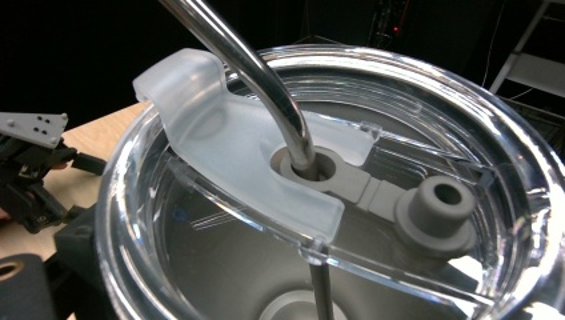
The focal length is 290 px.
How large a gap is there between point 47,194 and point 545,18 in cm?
189.7

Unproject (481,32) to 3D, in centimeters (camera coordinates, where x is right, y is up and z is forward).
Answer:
(97.0, 61.7, 139.5)

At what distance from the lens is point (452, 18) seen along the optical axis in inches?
56.91

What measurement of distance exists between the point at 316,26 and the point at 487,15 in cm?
81.9

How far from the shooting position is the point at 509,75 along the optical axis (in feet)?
4.98

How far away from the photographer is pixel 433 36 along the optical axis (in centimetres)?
155.6

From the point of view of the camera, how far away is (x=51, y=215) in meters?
0.31

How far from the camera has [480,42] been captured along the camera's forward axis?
1.43 metres

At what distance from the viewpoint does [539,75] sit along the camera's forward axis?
4.745 ft

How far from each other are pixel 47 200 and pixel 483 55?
1884mm

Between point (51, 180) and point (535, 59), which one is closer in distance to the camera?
point (51, 180)

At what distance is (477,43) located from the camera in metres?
1.43

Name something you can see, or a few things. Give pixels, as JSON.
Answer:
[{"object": "bent metal straw", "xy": [255, 68]}, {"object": "clear lid", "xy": [401, 87]}]

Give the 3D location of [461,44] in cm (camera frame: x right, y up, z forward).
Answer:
(92.3, 59.1, 147.6)

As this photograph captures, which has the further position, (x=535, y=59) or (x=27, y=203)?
(x=535, y=59)

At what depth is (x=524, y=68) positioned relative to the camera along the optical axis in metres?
1.47

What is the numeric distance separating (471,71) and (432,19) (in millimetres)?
357
